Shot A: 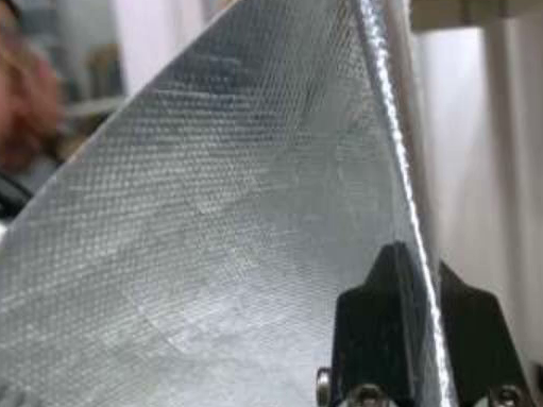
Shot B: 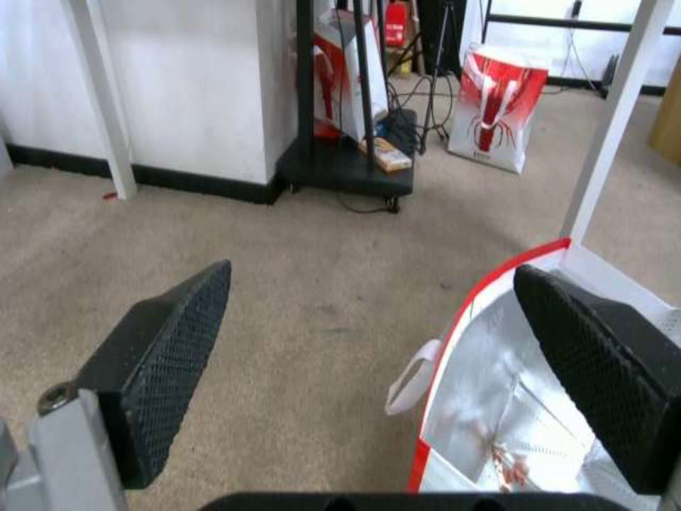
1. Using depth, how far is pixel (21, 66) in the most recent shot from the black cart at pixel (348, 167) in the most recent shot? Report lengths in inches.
38.8
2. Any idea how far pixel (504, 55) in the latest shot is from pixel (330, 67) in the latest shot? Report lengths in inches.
26.3
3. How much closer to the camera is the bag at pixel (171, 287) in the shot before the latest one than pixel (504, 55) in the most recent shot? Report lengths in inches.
41.3
